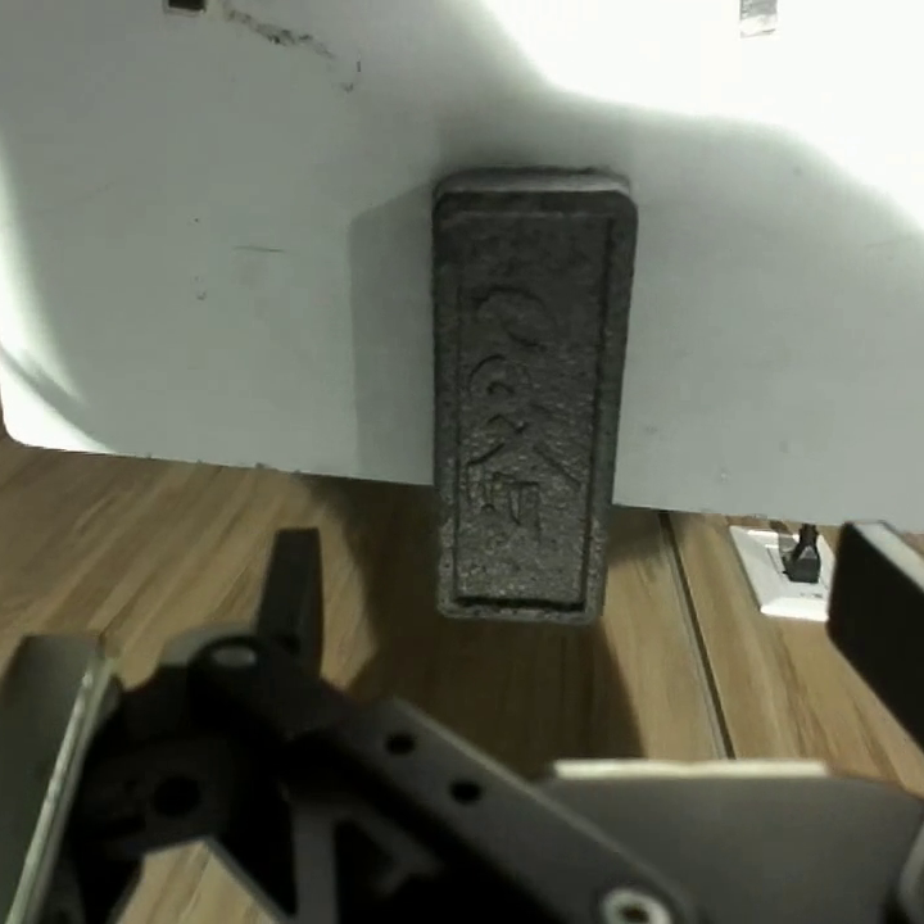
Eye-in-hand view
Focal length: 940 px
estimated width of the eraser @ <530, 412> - 0.048 m
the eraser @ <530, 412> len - 0.123 m
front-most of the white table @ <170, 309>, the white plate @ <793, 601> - The white table
